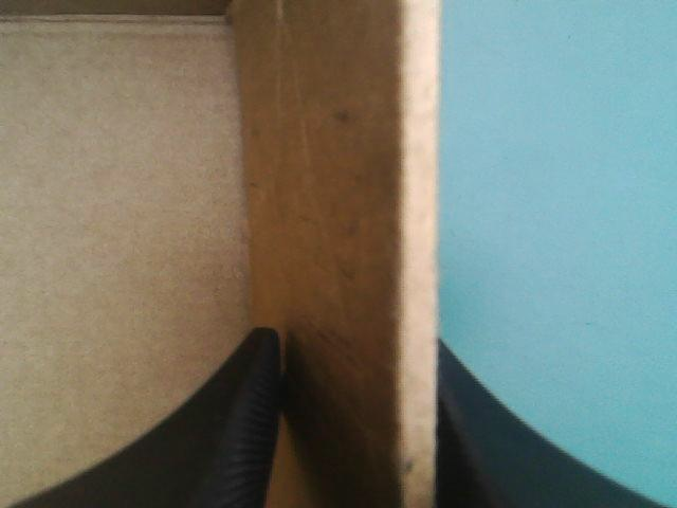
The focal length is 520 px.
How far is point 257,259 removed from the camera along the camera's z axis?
145 millimetres

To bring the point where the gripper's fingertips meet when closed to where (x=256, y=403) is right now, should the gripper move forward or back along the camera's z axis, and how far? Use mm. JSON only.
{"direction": "back", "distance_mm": 30}

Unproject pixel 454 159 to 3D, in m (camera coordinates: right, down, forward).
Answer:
(0.038, -0.023, 0.170)

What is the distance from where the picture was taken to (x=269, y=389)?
10.4cm

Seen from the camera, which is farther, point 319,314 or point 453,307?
point 453,307

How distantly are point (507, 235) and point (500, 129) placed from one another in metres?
0.034

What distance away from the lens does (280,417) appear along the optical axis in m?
0.129

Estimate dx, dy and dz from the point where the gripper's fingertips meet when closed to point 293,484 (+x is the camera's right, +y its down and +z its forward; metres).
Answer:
(-0.012, 0.029, 0.005)

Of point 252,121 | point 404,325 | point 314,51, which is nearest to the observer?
point 404,325

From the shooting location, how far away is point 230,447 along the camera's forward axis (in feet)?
0.246

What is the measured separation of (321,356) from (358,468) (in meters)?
0.021

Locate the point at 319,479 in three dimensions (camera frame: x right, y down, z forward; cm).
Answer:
(-0.3, 5.0, 10.5)

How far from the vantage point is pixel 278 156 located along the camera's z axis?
0.117 meters

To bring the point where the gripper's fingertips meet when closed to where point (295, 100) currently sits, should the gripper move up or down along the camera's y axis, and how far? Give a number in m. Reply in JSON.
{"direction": "up", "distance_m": 0.057}

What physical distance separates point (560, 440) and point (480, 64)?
0.126 m

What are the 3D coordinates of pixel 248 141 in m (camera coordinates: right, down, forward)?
(-0.024, -0.024, 0.143)

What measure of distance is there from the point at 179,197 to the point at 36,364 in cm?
6.5

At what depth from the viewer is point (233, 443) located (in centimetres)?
7.6

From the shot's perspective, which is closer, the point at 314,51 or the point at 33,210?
the point at 314,51

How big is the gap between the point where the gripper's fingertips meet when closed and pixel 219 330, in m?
0.050

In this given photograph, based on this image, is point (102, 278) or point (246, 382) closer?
point (246, 382)

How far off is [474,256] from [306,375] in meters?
0.084

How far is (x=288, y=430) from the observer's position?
0.411ft

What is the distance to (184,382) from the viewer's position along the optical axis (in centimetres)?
15.7

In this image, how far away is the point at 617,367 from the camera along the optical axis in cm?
17.3

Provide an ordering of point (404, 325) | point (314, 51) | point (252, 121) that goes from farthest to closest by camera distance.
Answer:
point (252, 121) > point (314, 51) > point (404, 325)

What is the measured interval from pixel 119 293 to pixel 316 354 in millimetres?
79
